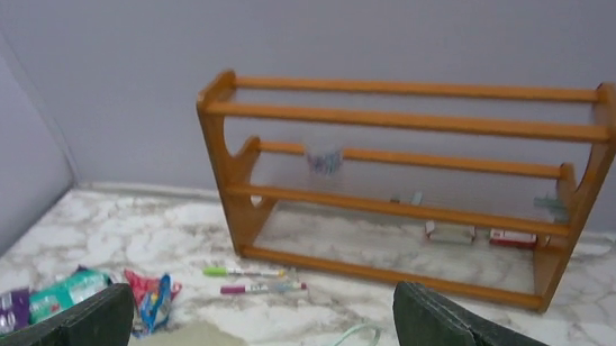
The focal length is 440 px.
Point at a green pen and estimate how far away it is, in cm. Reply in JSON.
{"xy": [211, 272], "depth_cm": 76.9}
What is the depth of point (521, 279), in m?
0.68
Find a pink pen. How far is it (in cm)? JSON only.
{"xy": [287, 287], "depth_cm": 72.5}
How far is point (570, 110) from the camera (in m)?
0.54
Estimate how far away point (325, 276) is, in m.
0.74
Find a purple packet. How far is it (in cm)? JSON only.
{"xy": [2, 315], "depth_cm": 65.6}
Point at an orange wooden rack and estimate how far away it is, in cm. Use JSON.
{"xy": [247, 217], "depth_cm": 77.6}
